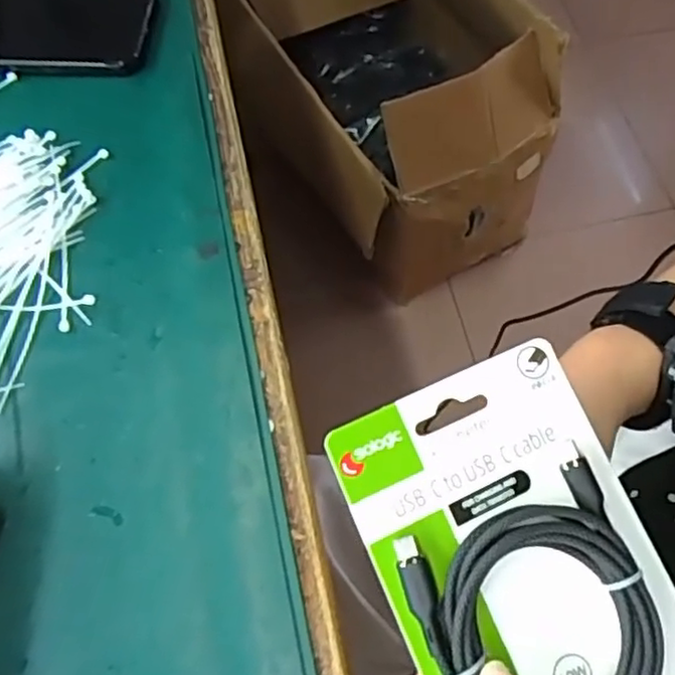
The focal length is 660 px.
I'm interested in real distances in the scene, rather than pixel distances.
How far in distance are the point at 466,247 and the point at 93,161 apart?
890mm

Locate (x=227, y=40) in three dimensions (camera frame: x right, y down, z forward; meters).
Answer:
(-0.184, -0.507, 1.133)

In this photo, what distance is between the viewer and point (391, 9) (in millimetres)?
1253

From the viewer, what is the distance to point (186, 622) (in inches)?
11.29

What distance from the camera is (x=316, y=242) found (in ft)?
4.110

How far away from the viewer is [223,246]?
14.33 inches

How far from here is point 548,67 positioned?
935 mm

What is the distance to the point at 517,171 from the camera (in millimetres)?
990

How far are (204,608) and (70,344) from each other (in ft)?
0.476

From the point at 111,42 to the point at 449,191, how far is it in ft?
1.984

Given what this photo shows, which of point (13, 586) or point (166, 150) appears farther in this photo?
point (166, 150)

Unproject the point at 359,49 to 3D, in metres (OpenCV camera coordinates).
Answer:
(0.044, -0.557, 1.254)

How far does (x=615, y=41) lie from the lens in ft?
4.795

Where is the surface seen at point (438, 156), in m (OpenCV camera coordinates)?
(0.140, -0.251, 0.894)

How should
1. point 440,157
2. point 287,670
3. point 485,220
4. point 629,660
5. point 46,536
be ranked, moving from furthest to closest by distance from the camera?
point 485,220 → point 440,157 → point 46,536 → point 287,670 → point 629,660

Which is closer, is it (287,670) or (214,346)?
(287,670)

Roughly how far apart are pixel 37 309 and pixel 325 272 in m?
0.897

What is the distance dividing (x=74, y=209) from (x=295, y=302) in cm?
82.5

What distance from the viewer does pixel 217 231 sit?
36.6cm

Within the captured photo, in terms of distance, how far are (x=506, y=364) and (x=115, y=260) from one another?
0.219m

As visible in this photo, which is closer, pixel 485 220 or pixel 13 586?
pixel 13 586

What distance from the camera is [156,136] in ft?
1.318

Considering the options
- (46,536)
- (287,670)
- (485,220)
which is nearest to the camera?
(287,670)
